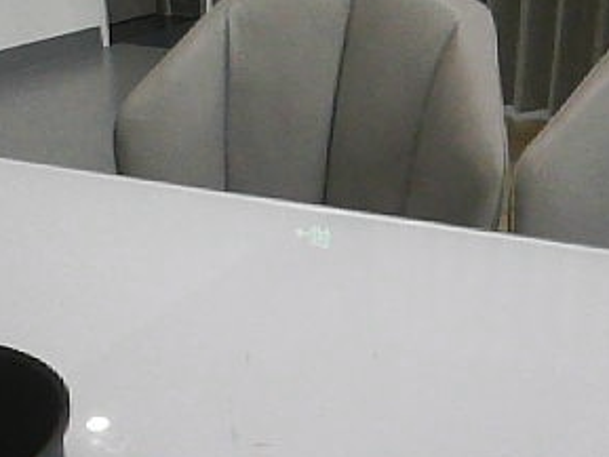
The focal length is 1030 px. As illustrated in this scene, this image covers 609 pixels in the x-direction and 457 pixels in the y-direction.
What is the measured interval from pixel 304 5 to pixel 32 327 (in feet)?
2.12

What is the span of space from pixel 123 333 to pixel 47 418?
233 millimetres

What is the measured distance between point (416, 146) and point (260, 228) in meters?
0.32

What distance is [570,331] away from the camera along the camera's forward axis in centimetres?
71.9

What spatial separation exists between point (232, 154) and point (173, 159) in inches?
2.93

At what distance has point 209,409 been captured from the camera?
62.9 cm

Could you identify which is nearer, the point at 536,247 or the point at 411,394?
the point at 411,394

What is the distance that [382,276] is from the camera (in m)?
0.82

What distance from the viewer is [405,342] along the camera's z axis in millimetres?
710

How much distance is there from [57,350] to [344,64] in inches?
25.56

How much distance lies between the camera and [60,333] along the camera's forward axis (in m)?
0.73

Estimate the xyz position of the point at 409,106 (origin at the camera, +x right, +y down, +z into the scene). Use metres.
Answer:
(0.120, -0.138, 1.187)

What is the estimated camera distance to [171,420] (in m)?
0.62

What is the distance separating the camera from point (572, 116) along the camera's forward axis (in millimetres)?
1080

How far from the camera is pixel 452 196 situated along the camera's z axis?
3.670 feet

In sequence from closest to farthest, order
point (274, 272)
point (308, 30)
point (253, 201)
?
point (274, 272) → point (253, 201) → point (308, 30)

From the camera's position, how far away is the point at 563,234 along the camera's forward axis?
1074 millimetres

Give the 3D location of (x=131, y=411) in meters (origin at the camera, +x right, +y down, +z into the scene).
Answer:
(-0.105, 0.112, 0.627)

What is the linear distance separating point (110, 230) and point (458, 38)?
470 millimetres

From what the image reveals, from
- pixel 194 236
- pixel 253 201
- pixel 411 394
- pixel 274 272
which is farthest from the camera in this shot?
pixel 253 201

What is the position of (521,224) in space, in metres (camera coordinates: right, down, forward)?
(0.227, -0.004, 1.075)

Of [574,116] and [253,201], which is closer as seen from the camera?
[253,201]

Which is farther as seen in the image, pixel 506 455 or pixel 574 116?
pixel 574 116
